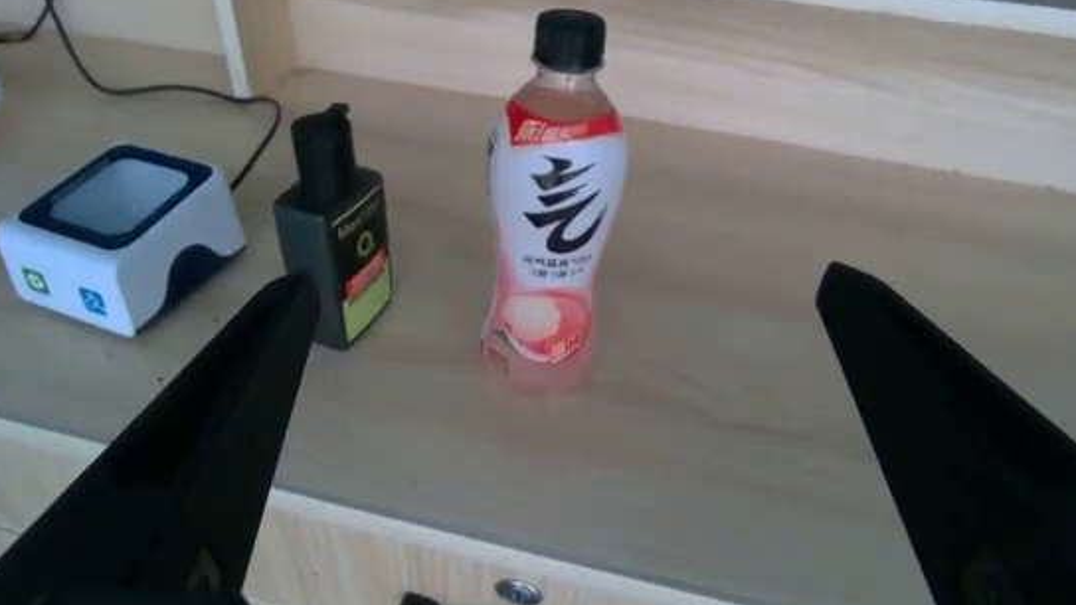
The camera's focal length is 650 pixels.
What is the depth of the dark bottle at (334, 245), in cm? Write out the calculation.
True size ≈ 14.0 cm
Opposite edges: (318, 113), (347, 349)
Size in the image = √((347 − 318)² + (349 − 113)²) = 238 px
Distance from the camera = focal length × true size / size in the image = 650 × 14.0 / 238 = 38.2 cm
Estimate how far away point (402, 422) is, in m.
0.373
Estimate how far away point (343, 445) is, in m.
0.358
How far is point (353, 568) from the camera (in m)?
0.362
